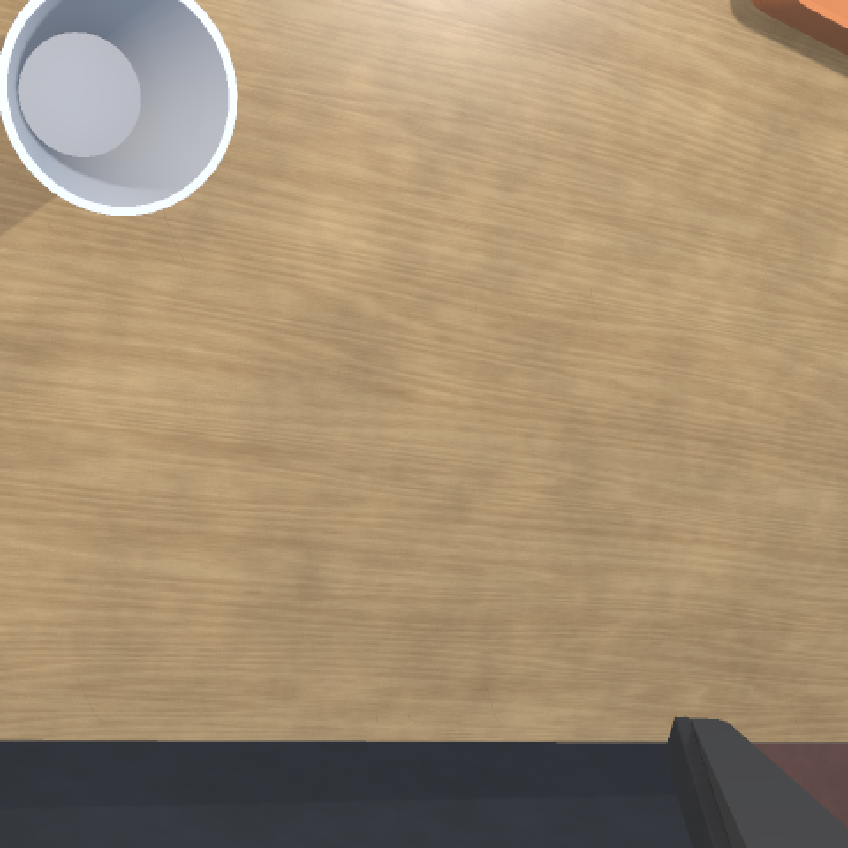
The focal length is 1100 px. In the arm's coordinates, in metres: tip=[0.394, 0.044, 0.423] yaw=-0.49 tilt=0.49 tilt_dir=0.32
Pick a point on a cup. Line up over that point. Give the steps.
Cup: at (117, 99)
Going straight down, the gripper lands at: (10, 246)
Offset right in the picture ≈ 0.046 m
Offset up in the picture ≈ 0.060 m
Picture right, in the arm's axes = (cos(yaw), sin(yaw)) = (cos(-0.49), sin(-0.49)) = (0.882, -0.471)
Picture up, in the arm's axes = (-sin(yaw), cos(yaw)) = (0.471, 0.882)
Move = offset right × picture right + offset up × picture up = 0.046 × (0.882, -0.471) + 0.060 × (0.471, 0.882) = (0.069, 0.031) m
Goal = tip + move = (0.394, 0.044) + (0.069, 0.031) = (0.463, 0.075) m
Length of the move = √(0.069² + 0.031²) = 0.076 m
Lined up to begin with (within 0.02 m)? 0.076 ≥ 0.02, so no
